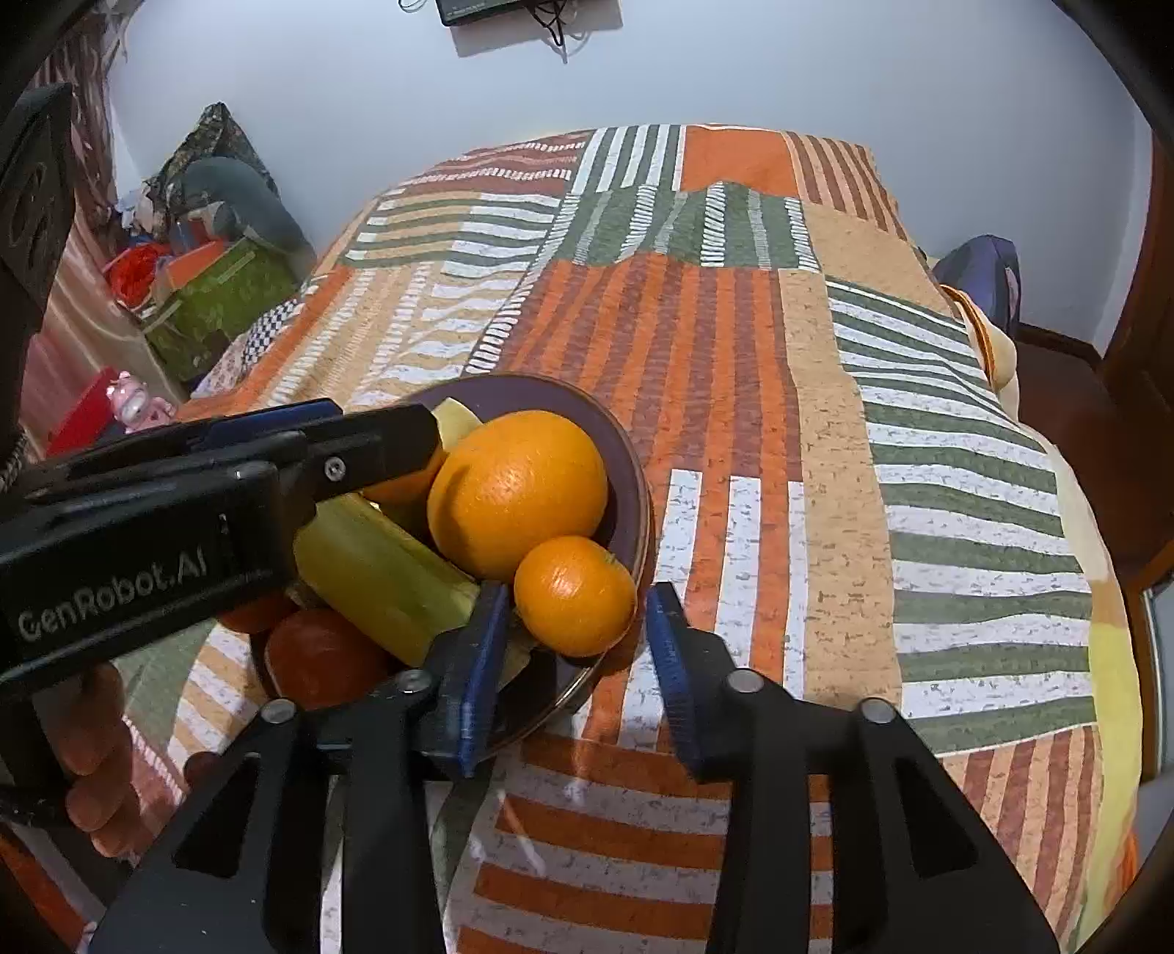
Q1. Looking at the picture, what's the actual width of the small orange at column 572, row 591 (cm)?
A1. Roughly 3.4 cm

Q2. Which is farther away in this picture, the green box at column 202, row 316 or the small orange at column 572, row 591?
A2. The green box

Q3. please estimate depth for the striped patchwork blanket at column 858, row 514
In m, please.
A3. Roughly 0.149 m

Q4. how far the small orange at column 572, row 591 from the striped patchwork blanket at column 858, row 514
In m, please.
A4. Roughly 0.116 m

